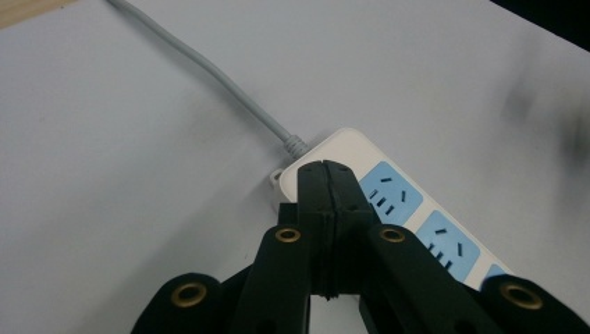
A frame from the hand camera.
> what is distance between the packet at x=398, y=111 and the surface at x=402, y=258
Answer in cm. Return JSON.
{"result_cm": null}
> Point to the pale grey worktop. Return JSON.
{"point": [139, 139]}
